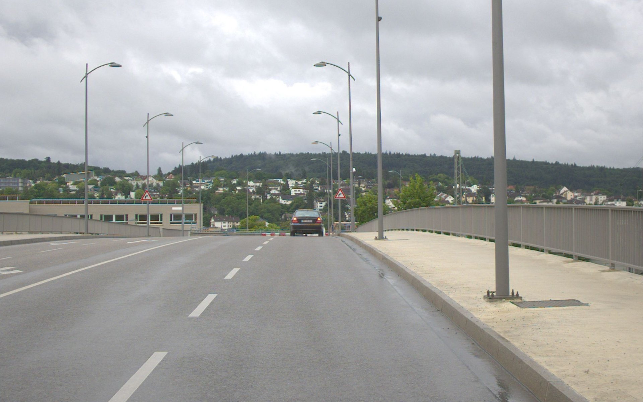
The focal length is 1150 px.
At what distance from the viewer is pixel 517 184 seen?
1387cm

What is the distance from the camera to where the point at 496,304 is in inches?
479

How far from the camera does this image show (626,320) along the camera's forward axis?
10.1 m

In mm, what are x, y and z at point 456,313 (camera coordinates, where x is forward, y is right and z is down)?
(12783, 1528, 1285)

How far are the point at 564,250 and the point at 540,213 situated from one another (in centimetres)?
238

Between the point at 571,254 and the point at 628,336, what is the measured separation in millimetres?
12342

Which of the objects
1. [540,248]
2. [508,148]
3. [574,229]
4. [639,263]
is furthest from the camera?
[540,248]

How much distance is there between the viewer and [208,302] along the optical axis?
14330 millimetres

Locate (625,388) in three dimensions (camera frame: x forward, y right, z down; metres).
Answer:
(6.48, 1.73, 1.07)

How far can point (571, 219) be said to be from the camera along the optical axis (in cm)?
2125

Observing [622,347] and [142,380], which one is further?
[622,347]

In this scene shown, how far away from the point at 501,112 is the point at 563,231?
349 inches

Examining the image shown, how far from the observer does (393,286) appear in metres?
17.8

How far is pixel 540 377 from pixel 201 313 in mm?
5451

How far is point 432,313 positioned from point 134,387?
609 centimetres

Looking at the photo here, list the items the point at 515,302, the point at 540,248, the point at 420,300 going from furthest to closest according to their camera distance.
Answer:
the point at 540,248, the point at 420,300, the point at 515,302

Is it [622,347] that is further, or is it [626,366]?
[622,347]

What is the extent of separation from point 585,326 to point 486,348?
2.97 feet

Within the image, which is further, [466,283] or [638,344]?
[466,283]

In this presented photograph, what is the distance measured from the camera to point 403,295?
1585 centimetres

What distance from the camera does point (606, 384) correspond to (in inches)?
267

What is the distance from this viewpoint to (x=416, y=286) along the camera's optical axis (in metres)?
17.5

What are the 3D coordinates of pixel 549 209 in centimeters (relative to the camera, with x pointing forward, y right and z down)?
(2311, 463, 24)
